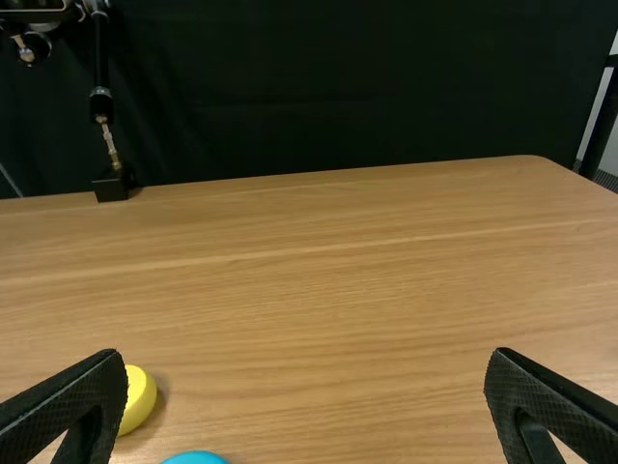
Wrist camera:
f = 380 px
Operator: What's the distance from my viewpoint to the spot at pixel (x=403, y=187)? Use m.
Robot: 0.553 m or so.
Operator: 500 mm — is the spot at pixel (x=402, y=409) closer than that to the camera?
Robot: Yes
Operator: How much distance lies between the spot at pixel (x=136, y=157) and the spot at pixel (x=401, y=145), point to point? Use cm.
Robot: I'd say 50.5 cm.
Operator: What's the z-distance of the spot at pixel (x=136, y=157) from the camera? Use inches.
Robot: About 27.5 in from the camera.
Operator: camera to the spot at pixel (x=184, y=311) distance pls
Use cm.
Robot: Estimated at 34.6 cm.
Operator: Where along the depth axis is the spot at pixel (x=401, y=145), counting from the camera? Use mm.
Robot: Estimated at 731 mm.
